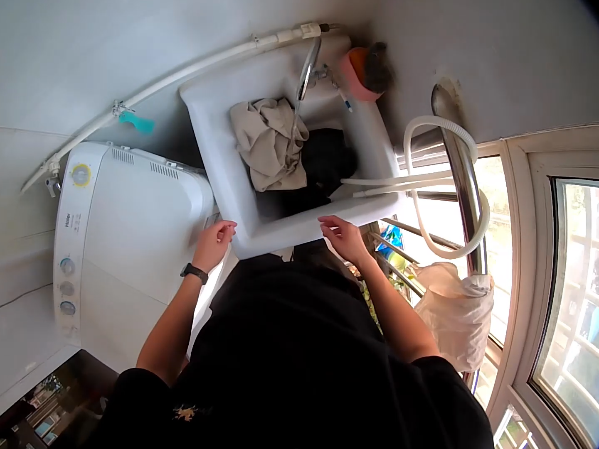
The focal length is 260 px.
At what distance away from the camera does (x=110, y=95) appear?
0.477m

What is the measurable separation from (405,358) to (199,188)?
0.602m

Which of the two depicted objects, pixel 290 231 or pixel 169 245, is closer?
pixel 169 245

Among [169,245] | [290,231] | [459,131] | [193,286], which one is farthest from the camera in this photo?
[290,231]

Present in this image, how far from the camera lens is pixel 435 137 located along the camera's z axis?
490 millimetres

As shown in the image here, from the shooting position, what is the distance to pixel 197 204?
61.1cm

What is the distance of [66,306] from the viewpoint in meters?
0.588

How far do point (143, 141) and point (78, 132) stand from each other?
298 mm

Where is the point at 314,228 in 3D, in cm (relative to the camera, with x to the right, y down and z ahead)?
(4.3, 1.2, 74.3)

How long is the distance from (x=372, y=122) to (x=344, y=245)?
360mm

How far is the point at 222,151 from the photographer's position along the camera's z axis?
743mm

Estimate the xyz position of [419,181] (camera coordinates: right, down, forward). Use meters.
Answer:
(0.319, -0.113, 0.618)

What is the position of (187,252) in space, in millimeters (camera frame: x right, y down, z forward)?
(-288, 71, 615)

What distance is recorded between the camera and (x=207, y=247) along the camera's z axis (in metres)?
0.540

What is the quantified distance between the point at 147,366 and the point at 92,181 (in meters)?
0.556

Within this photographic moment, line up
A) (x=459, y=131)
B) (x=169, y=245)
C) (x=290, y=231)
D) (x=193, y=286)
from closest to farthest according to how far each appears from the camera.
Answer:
(x=459, y=131)
(x=193, y=286)
(x=169, y=245)
(x=290, y=231)

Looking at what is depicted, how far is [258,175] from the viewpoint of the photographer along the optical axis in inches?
34.19

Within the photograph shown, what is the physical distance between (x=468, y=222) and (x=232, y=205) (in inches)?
23.89

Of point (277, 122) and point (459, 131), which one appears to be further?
point (277, 122)

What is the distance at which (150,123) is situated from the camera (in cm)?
64.8

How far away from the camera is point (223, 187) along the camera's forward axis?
0.709m

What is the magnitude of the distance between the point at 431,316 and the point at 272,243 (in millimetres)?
482
